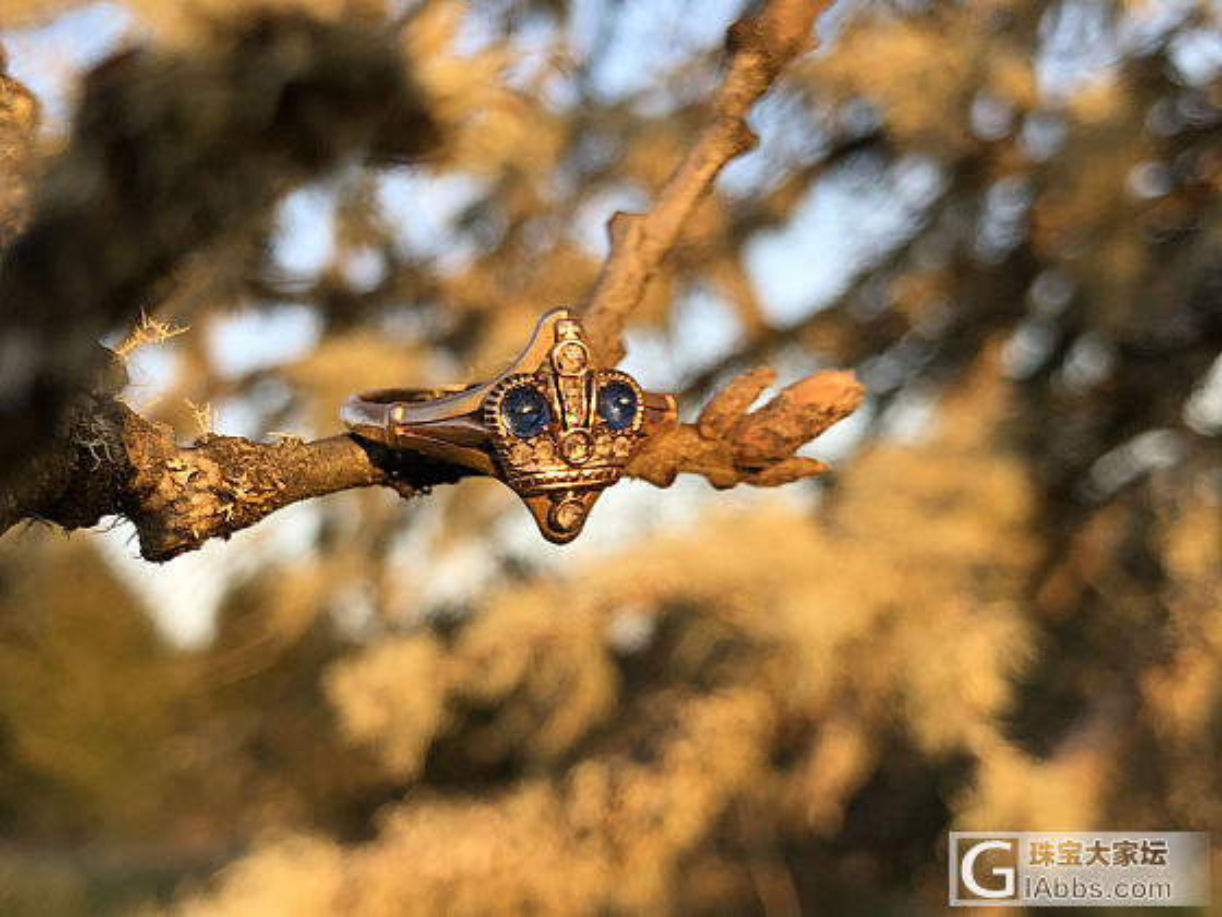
How far into the scene is the gold ring at pixel (529,426), counting from the camera? No need to be exact.
The photo places the gold ring at pixel (529,426) at a depth of 14 centimeters.
In three-dimensional space, how far apart are the spot at pixel (550,468) and the spot at pixel (258,487)? No need to be exact.
The straight-line distance between the spot at pixel (550,468) and the spot at pixel (258,487) is 2 centimeters.
distance camera the spot at pixel (566,367)
No need to be exact.
Relative to the camera, the spot at pixel (566,367) sits at a depth of 14 centimeters.
i need the depth for the spot at pixel (258,487)
No need to be exact.
From where the picture was taken, the spot at pixel (258,487) is about 14 centimeters away.
Report the depth value at the spot at pixel (751,418). No need to be exact.
The spot at pixel (751,418) has a depth from the camera of 15 centimeters.
